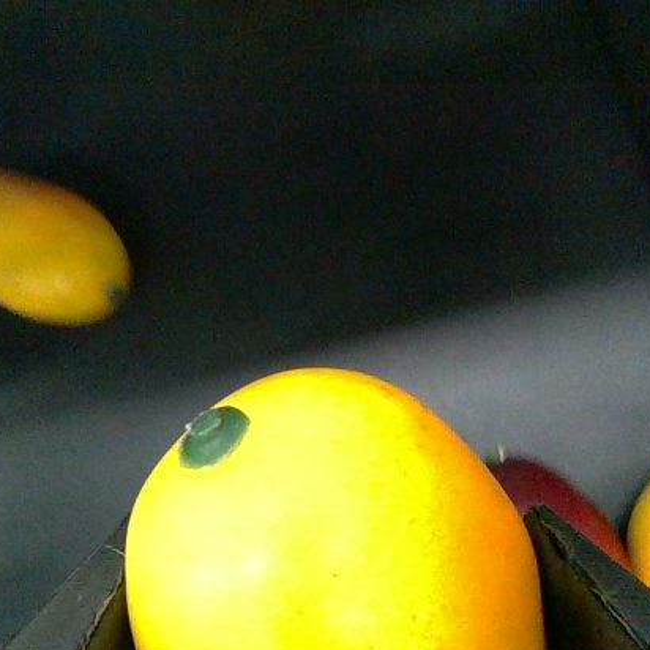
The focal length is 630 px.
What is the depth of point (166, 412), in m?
0.305
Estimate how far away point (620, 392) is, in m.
0.254
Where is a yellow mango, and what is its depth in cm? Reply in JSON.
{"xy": [333, 576], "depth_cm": 6.9}
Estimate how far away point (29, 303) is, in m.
0.296
